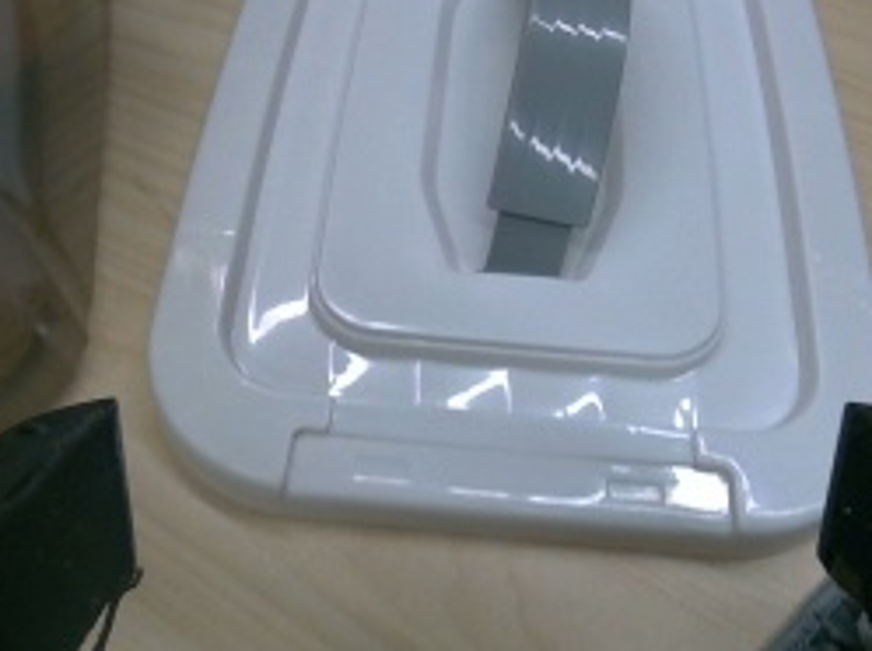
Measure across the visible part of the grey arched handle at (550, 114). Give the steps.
Real size ≈ 2.3 cm
Edge pixels: (510, 111), (611, 120)
Size in pixels = √((611 - 510)² + (120 - 111)²) = 101 px
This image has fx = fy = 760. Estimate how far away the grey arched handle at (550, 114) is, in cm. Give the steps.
Depth = focal length × real size / size in pixels = 760 × 2.3 / 101 = 17.3 cm
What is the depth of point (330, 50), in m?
0.218
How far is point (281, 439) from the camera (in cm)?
16.2
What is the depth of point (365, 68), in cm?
21.6
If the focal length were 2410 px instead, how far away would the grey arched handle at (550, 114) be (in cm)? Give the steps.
Depth = focal length × real size / size in pixels = 2410 × 2.3 / 101 = 54.9 cm
